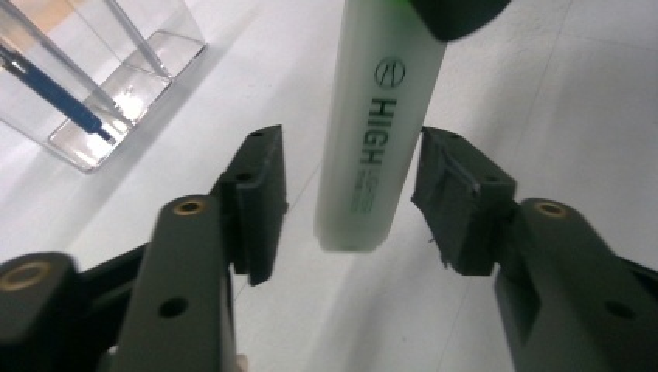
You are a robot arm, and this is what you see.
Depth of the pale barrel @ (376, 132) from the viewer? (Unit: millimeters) 94 mm, roughly.
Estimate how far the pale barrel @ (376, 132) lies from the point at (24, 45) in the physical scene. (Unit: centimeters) Straight line: 18 cm.
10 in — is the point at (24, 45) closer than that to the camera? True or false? true
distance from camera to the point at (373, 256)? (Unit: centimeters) Depth: 16 cm.
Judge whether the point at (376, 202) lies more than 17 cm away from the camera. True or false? false
